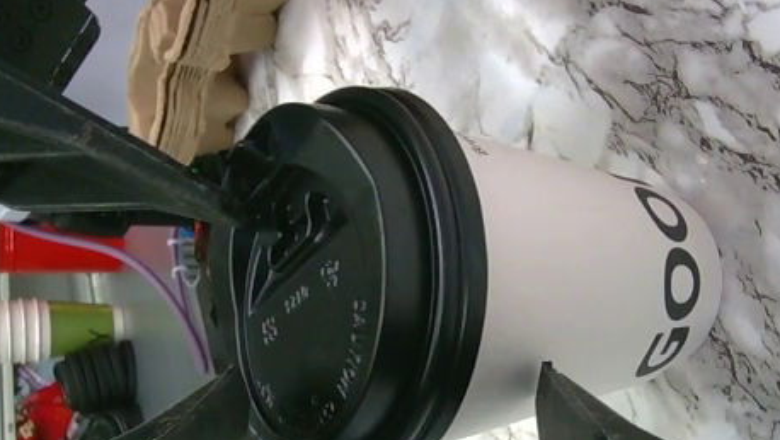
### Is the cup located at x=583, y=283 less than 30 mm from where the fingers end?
No.

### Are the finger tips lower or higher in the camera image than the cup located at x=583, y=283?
Lower.

